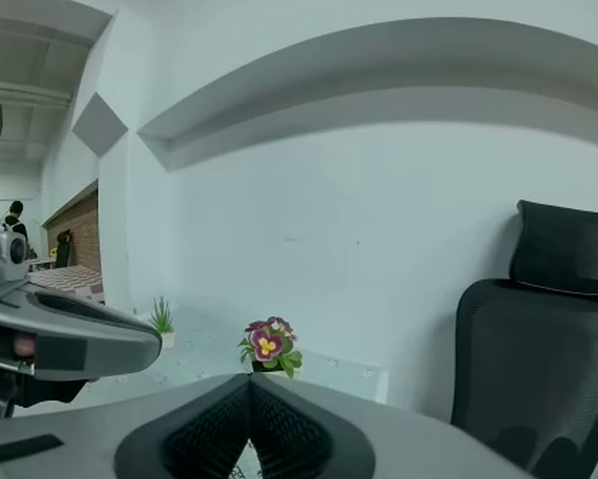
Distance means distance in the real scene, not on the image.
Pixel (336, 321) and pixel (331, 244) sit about 20.1 centimetres from each other.
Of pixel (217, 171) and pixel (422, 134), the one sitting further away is pixel (217, 171).
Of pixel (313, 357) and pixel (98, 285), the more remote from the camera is pixel (98, 285).
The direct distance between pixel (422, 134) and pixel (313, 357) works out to 59.1 centimetres.
